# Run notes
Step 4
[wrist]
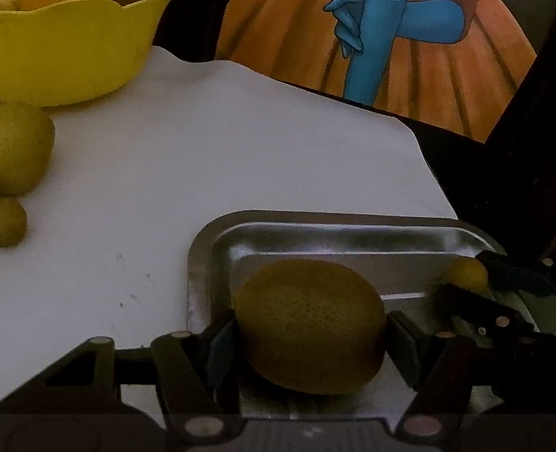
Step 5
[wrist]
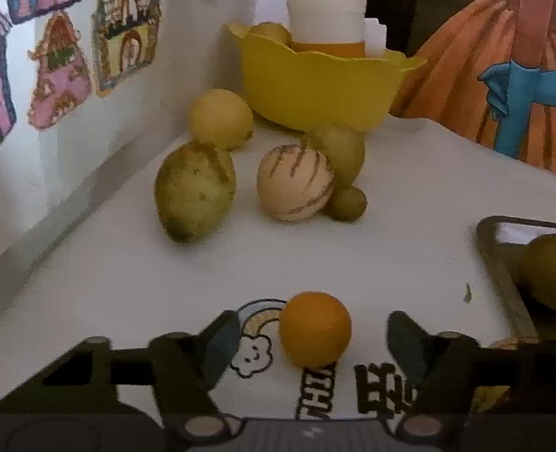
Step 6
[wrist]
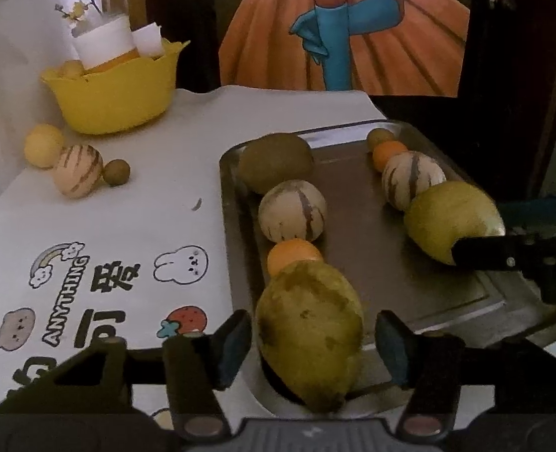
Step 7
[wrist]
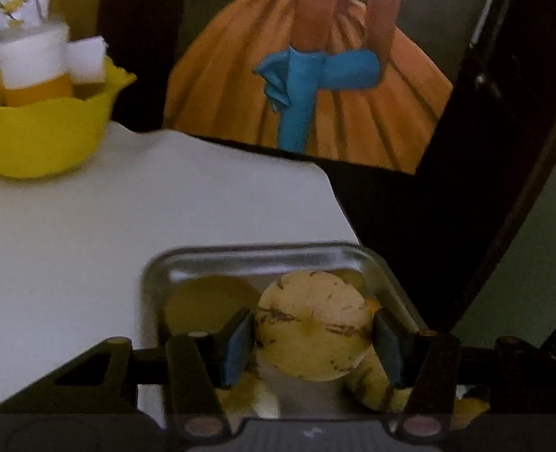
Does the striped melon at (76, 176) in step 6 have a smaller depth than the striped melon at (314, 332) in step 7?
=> no
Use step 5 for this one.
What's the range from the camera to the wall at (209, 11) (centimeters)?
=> 32 cm
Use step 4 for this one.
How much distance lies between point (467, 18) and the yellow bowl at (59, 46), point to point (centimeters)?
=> 64 cm
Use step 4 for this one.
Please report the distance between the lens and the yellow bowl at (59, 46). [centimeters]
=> 20 cm
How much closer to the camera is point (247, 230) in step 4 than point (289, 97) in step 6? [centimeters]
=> 34 cm
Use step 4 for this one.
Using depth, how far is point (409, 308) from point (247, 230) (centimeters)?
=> 10 cm
